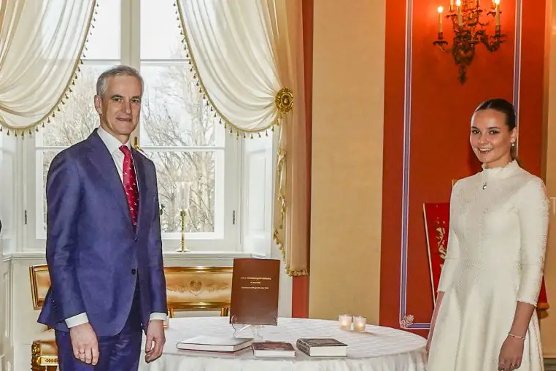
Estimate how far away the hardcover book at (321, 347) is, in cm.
315.4
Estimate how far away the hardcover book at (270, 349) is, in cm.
319.3
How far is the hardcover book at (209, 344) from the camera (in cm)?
324.0
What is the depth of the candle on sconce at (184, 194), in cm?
636.7
